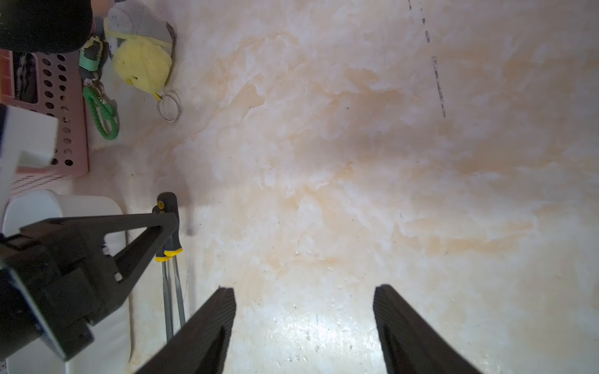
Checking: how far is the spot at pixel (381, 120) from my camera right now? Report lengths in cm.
roughly 16.7 centimetres
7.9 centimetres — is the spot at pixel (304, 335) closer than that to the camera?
no
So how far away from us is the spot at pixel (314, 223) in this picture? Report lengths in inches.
roughly 7.4 inches
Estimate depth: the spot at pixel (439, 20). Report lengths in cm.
roughly 15.3 centimetres
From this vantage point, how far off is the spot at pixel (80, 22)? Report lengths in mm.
roughly 226 millimetres
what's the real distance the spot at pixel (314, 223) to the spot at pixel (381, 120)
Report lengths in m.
roughly 0.098 metres
